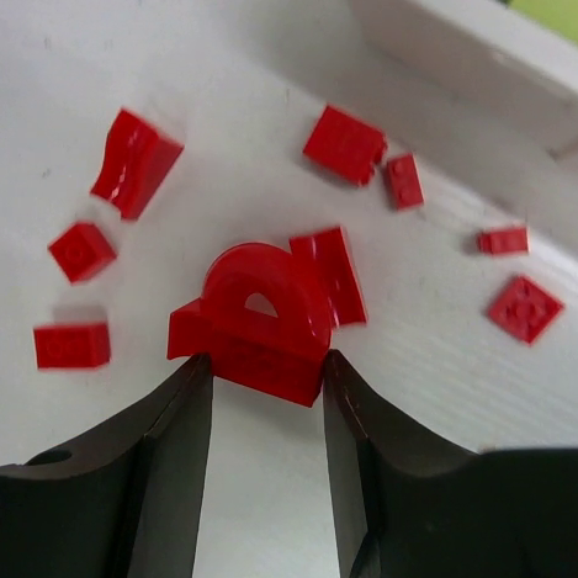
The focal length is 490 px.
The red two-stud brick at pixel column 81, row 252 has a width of 18 millimetres.
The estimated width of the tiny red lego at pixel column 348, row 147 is 21 millimetres.
